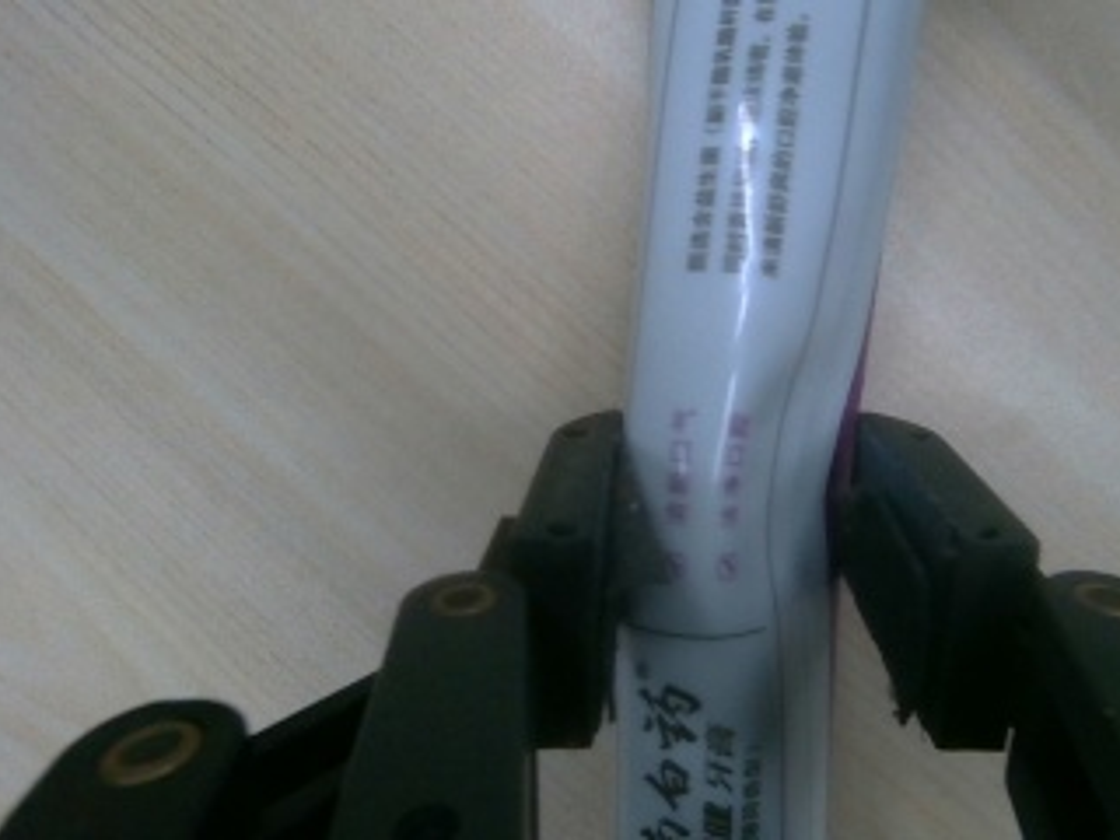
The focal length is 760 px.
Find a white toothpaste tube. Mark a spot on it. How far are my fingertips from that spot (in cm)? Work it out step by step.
Where the fingertips would meet: pixel (727, 464), depth: about 11.2 cm
White toothpaste tube: pixel (778, 71), depth: about 7.5 cm
Forward = object depth - fingertip depth = 7.5 - 11.2 = -3.7 cm
Right of the fingertips: about 0.2 cm
Down from the fingertips: about -4.1 cm
Distance = sqrt(forward^2 + right^2 + down^2) = sqrt((-3.7)^2 + 0.2^2 + (-4.1)^2) = 5.5 cm
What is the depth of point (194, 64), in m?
0.122
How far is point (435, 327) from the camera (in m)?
0.123
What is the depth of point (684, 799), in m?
0.088
